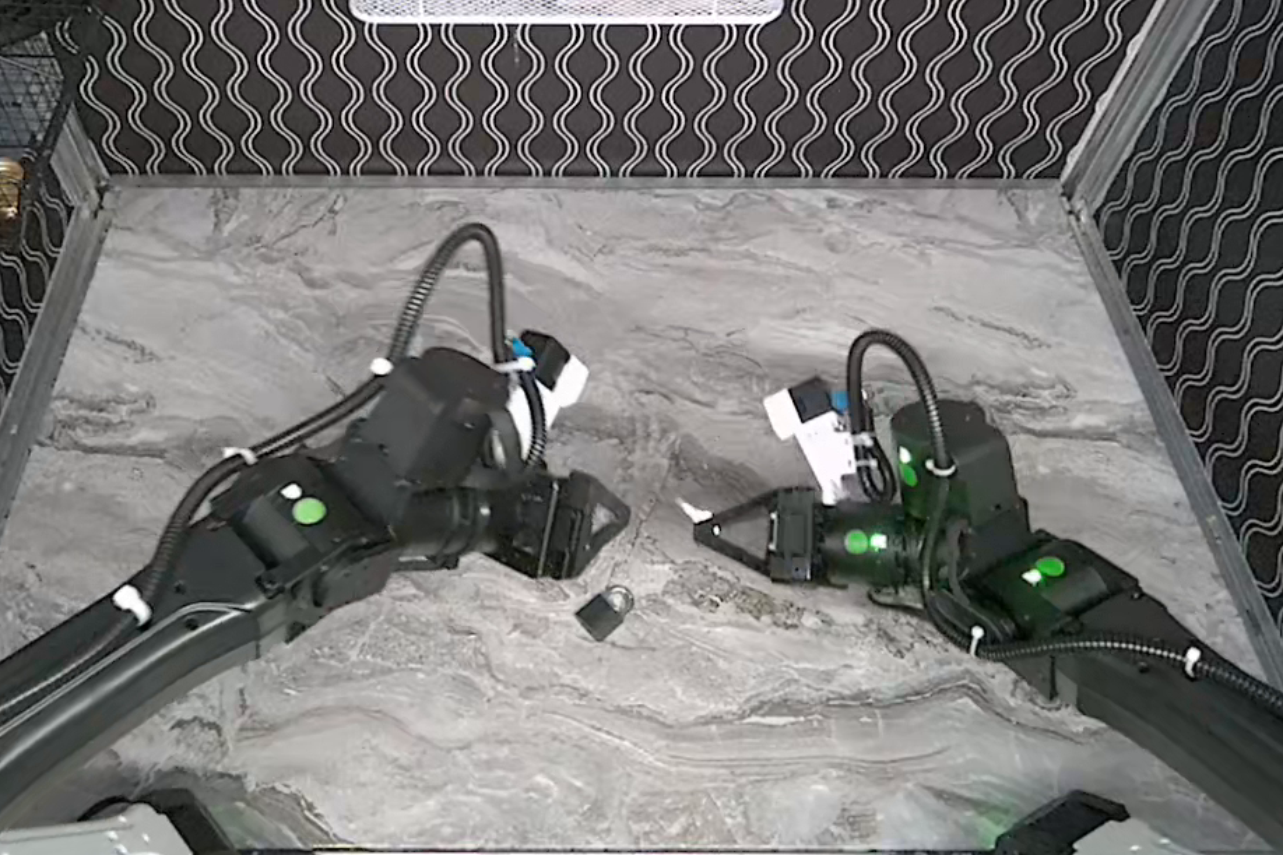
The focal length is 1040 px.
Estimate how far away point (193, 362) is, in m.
1.06
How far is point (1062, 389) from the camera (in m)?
1.05
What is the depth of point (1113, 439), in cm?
101.4
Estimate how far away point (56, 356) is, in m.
1.09
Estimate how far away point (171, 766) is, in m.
0.83
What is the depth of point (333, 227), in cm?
119.1
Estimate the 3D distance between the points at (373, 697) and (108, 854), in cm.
29.1
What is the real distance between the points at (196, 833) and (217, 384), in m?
0.48
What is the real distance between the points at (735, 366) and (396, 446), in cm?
57.3
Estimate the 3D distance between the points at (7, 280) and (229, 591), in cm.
73.4
